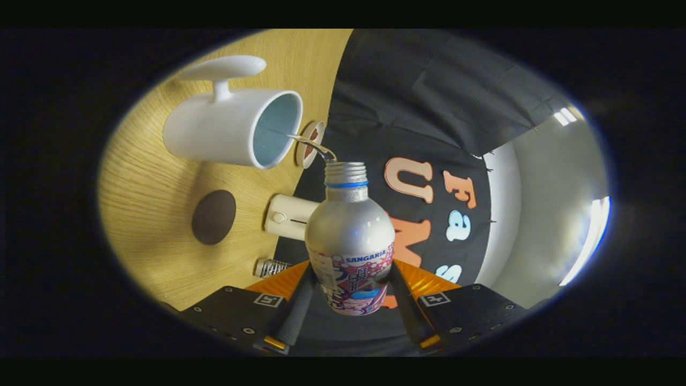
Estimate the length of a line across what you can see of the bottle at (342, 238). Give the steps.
Real size: about 6.0 cm
Endpoints: (305, 238), (394, 238)
Size in pixels = 394 - 305 = 89 px
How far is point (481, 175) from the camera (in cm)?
98.7
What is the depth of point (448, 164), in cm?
94.8
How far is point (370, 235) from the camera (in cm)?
10.3
